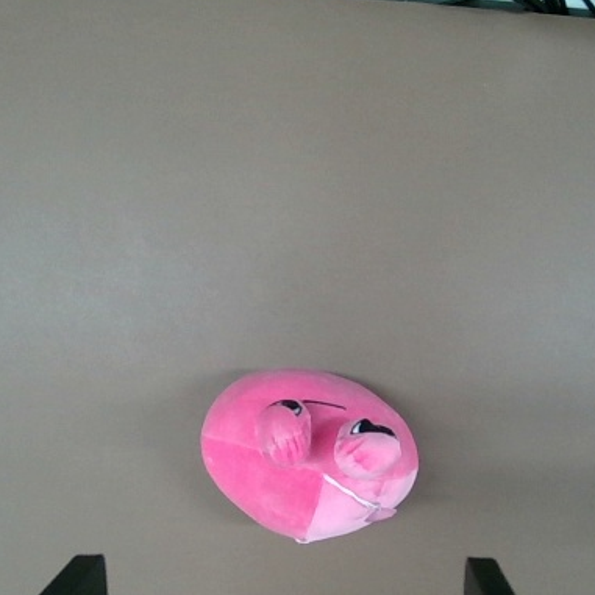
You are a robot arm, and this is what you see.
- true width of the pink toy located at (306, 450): 175 millimetres
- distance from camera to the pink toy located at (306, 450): 447 millimetres
